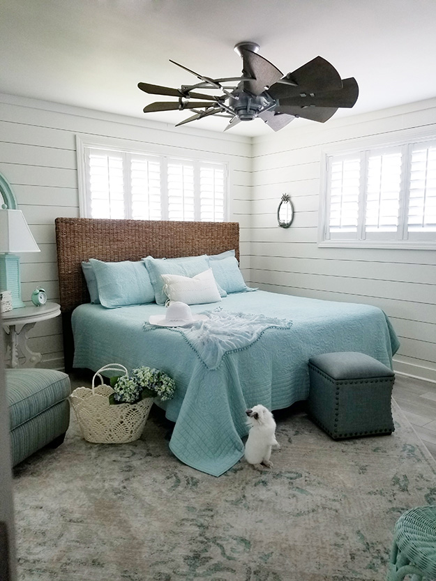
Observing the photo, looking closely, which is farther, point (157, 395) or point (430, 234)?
point (430, 234)

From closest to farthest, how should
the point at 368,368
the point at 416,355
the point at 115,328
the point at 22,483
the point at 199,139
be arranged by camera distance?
1. the point at 22,483
2. the point at 368,368
3. the point at 115,328
4. the point at 416,355
5. the point at 199,139

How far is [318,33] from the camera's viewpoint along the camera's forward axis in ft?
8.25

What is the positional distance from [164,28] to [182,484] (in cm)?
244

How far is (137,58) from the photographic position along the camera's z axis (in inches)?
113

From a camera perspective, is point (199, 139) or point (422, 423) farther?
point (199, 139)

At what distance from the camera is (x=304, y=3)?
2160mm

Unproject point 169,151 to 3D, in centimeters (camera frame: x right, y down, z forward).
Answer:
(-52, -147, 462)

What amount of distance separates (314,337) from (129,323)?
1315 mm

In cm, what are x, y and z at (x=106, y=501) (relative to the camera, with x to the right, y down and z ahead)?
(-53, 99, 206)

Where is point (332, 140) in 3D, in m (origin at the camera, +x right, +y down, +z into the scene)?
(1.16, -1.53, 4.44)

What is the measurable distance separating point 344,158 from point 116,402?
3.24m

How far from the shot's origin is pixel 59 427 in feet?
8.22

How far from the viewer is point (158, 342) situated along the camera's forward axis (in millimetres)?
2805

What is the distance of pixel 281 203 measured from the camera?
5.02 metres

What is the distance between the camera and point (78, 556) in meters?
1.69

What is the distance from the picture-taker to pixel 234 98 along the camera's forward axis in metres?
2.41

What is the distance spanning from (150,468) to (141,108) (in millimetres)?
3128

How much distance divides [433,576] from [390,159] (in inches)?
141

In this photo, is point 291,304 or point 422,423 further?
point 291,304

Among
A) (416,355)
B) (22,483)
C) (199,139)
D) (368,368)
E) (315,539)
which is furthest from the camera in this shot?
(199,139)

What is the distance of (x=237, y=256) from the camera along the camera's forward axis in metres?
5.11

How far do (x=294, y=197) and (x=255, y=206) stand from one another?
0.65 metres
